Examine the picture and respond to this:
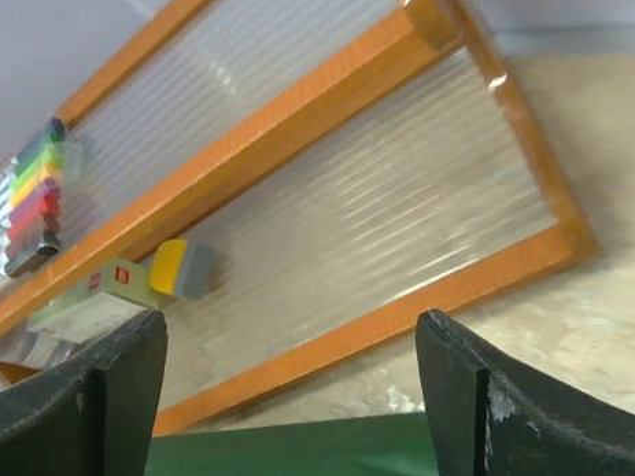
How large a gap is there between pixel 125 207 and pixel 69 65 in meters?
0.346

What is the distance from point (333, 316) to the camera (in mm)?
383

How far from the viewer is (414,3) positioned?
0.210 metres

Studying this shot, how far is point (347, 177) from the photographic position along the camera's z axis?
422 millimetres

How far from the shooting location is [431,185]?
0.375 metres

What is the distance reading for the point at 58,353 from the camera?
0.521m

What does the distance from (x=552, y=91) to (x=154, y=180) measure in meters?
0.234

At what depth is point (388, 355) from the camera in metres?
0.351

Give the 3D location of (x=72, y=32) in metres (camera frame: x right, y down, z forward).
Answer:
(-0.238, -0.199, 0.569)

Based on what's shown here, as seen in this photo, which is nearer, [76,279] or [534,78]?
[76,279]

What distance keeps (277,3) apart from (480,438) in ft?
0.829

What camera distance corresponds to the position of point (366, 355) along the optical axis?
14.16 inches

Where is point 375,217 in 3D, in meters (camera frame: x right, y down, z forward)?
(0.037, -0.013, 0.394)

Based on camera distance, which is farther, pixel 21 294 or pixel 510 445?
pixel 21 294

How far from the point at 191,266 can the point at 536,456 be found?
1.284 ft

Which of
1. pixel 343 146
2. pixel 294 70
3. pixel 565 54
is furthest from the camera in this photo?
pixel 343 146

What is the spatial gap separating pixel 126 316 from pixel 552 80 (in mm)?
351

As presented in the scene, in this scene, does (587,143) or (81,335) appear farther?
(81,335)

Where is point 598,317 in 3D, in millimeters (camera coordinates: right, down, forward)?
(136, 39, 289)

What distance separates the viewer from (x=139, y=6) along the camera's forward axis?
610 mm

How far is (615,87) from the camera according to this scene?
0.329 m

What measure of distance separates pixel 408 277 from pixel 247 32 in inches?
6.61

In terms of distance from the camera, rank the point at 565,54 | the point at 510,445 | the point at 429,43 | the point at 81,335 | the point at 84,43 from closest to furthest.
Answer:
1. the point at 510,445
2. the point at 429,43
3. the point at 565,54
4. the point at 81,335
5. the point at 84,43
